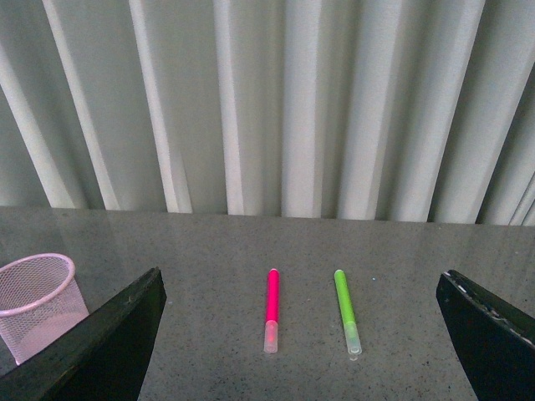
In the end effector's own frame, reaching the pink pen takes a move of 0.3 cm to the left, 25.7 cm down and 22.5 cm forward.
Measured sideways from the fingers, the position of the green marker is 9.1 cm to the right.
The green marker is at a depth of 42.3 cm.
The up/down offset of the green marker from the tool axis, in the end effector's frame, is 25.8 cm down.
